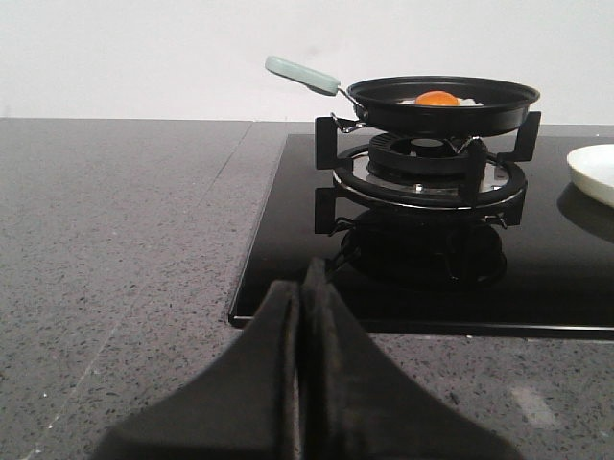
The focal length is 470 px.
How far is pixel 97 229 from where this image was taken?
367 mm

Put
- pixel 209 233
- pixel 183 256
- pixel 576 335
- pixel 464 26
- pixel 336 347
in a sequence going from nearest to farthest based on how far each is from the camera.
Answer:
1. pixel 336 347
2. pixel 576 335
3. pixel 183 256
4. pixel 209 233
5. pixel 464 26

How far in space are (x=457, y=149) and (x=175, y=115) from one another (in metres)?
0.482

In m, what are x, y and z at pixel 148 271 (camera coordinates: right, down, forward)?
(-0.104, 0.041, 0.307)

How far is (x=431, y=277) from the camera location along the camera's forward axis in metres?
0.296

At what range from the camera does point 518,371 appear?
223 mm

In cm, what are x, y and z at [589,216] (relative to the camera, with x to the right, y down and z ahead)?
(22.7, 0.6, 38.3)

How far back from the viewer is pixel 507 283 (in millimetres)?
290

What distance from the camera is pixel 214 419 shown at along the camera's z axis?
5.9cm

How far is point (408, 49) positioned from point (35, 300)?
57.2cm

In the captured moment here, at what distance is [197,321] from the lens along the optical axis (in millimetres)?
257

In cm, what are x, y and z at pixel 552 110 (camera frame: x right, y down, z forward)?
(36.2, -14.6, 70.3)

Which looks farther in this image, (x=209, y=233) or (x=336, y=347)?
(x=209, y=233)

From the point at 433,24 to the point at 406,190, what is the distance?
361 millimetres

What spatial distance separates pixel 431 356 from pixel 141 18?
625 millimetres

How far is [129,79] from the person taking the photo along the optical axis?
2.302ft

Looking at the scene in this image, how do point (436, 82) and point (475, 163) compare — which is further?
point (436, 82)

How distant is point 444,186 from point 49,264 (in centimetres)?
30.7

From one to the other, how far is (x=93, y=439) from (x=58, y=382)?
42 millimetres

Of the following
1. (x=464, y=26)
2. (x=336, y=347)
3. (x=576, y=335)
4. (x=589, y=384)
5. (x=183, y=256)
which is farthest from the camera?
(x=464, y=26)

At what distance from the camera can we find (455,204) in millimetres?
382

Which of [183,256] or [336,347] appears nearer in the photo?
[336,347]

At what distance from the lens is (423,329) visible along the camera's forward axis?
25.3 cm
